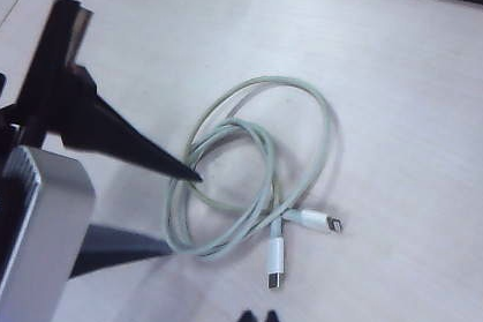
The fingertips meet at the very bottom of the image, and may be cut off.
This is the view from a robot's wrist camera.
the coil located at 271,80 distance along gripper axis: 21.0 cm
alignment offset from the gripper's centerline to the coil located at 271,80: left: 2.0 cm and down: 6.2 cm
